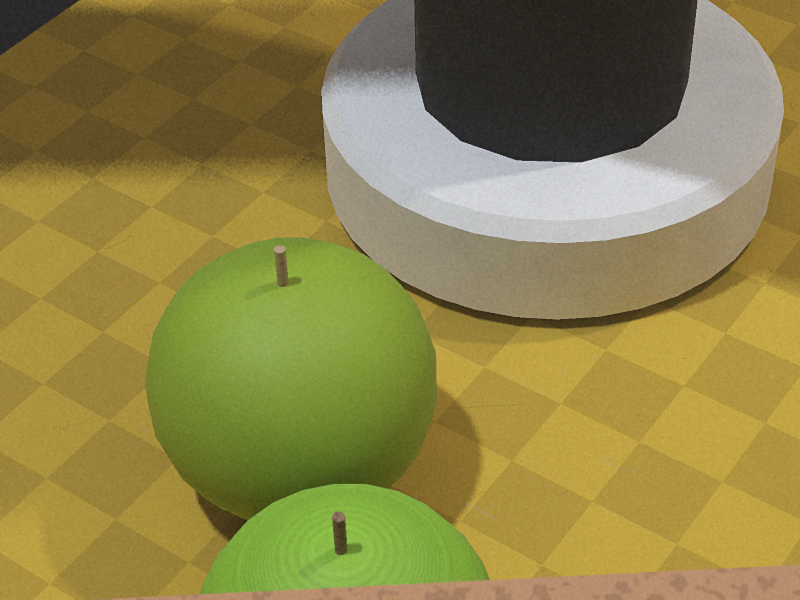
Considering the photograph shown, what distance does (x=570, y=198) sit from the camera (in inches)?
17.26

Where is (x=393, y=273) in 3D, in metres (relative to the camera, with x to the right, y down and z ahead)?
(-0.002, -0.007, 0.465)

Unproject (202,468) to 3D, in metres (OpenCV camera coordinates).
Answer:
(-0.044, 0.037, 0.379)

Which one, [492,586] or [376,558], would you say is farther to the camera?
[376,558]

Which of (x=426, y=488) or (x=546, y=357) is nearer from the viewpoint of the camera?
(x=426, y=488)

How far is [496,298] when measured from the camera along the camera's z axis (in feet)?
1.48

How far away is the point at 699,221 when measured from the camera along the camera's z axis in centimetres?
44.2

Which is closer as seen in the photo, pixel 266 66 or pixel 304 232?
pixel 304 232

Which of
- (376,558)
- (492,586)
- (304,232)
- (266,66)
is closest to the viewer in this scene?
(492,586)

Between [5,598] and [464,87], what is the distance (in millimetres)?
171

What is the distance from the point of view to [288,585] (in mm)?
327

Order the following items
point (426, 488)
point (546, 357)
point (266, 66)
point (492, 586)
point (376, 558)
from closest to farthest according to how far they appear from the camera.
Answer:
1. point (492, 586)
2. point (376, 558)
3. point (426, 488)
4. point (546, 357)
5. point (266, 66)

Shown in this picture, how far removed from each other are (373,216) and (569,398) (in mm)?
72

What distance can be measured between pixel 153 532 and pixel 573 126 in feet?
0.48

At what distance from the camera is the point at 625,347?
17.67 inches

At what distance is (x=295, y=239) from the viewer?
0.40 metres

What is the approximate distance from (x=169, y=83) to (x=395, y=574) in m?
0.25

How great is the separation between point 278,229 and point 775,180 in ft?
0.47

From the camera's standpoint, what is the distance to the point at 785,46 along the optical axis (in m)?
0.54

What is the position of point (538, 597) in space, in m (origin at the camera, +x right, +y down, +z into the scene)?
(0.020, 0.043, 0.246)

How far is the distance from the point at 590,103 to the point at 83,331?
14.7 cm

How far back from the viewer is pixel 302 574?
1.075 ft

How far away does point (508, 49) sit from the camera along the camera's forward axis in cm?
42.7
